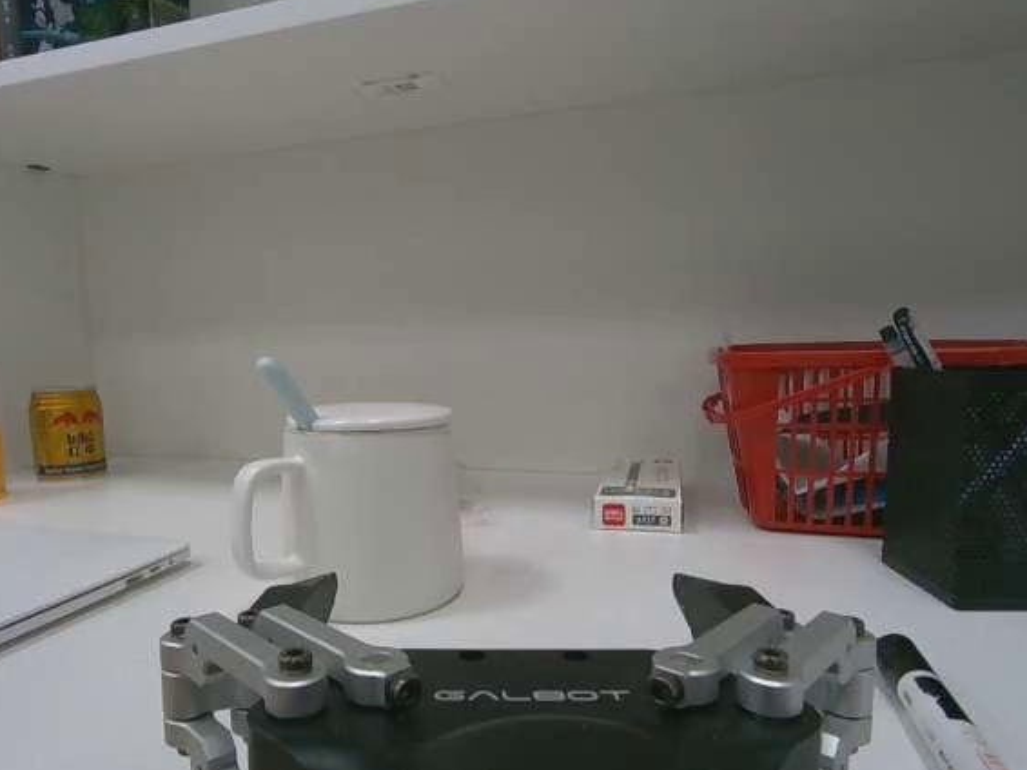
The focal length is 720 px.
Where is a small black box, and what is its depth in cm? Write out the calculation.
Pixel: (975, 436)
Edge pixels: (972, 369), (972, 609)
Size in the image = 609 - 369 = 240 px
Actual size: about 11.0 cm
Depth = focal length * actual size / size in the image = 720 * 11.0 / 240 = 33.0 cm
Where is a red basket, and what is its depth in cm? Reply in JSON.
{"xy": [801, 409], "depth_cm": 42.2}
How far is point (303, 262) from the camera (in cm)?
73.2
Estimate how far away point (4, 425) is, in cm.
74.6
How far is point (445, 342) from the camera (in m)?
0.691
